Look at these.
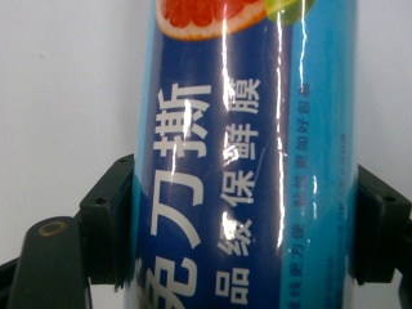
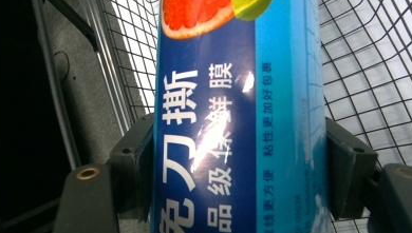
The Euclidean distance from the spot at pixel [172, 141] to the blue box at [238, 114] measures 0.02 m.
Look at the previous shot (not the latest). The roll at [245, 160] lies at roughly 0.06 m from the camera.
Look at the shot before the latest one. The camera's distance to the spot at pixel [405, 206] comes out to 0.07 m.
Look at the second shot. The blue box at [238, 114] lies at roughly 0.06 m from the camera.
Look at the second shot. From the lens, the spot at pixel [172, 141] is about 0.07 m away.
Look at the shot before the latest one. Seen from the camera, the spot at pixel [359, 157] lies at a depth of 0.11 m.
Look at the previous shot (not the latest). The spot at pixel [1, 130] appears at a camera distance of 0.12 m.
